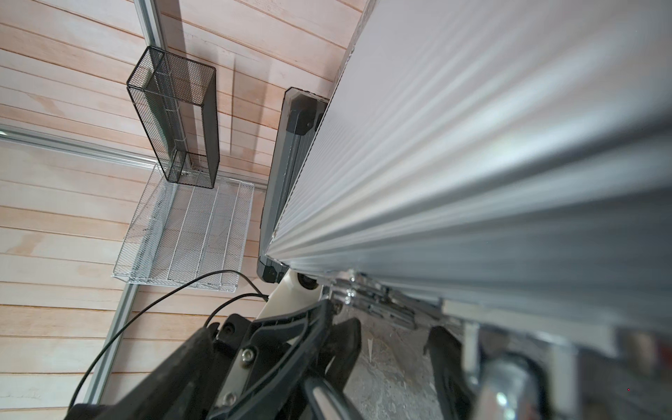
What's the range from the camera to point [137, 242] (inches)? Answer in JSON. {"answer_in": 26.1}
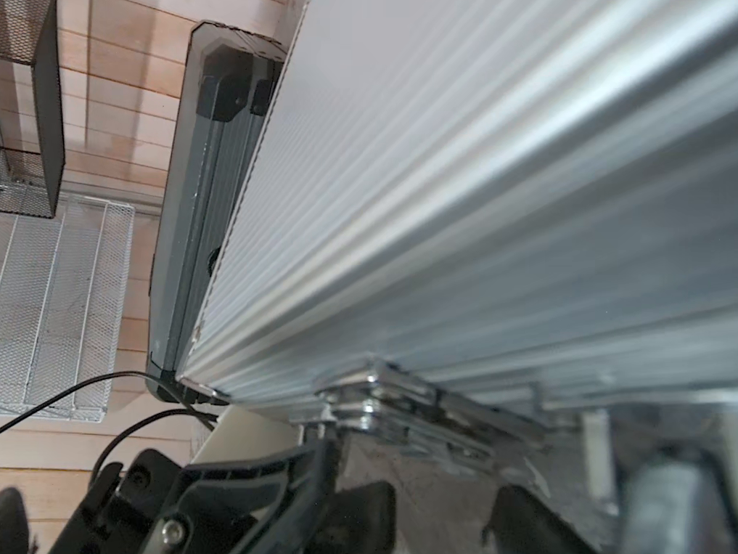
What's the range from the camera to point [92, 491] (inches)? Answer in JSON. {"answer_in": 6.0}
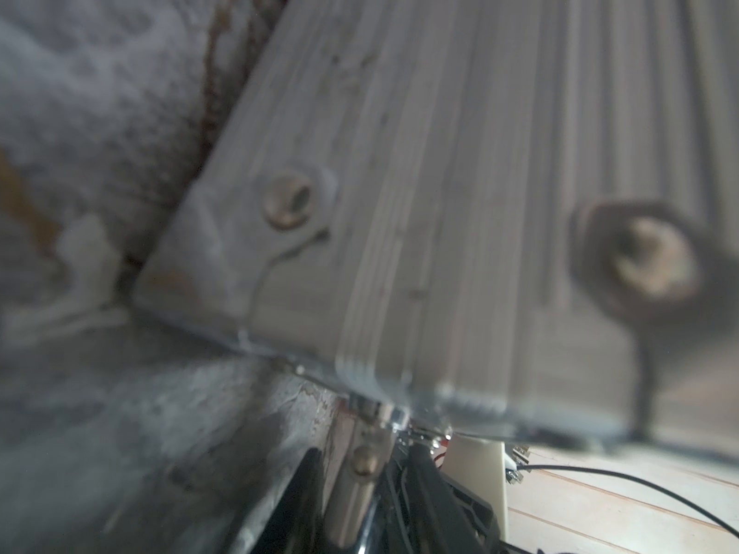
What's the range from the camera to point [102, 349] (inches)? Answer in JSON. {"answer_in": 1.5}
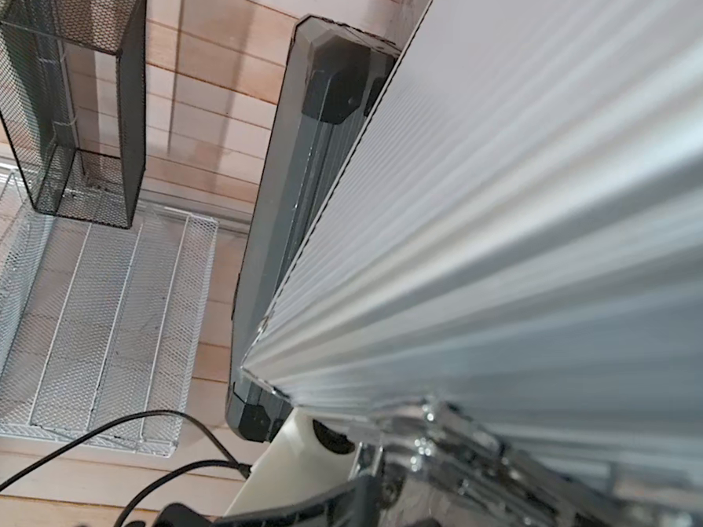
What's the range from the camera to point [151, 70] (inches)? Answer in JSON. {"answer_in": 27.1}
